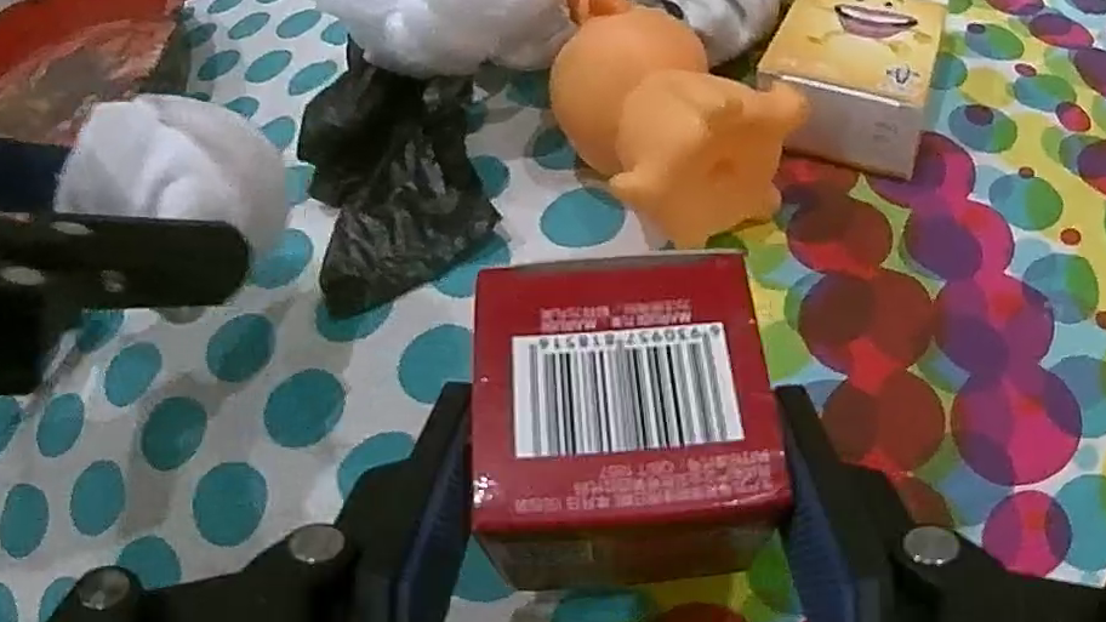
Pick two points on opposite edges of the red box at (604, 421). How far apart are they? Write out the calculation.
Physical size ≈ 4.3 cm
Edge pixels: (472, 434), (777, 406)
Size in the image = √((777 - 472)² + (434 - 406)²) = 306 px
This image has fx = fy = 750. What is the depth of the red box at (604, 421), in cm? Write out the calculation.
Depth = focal length × physical size / size in the image = 750 × 4.3 / 306 = 10.5 cm
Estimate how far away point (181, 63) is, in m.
0.297
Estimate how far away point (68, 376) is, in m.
0.199
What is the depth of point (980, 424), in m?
0.160
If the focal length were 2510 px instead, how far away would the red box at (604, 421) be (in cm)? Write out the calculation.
Depth = focal length × physical size / size in the image = 2510 × 4.3 / 306 = 35.3 cm
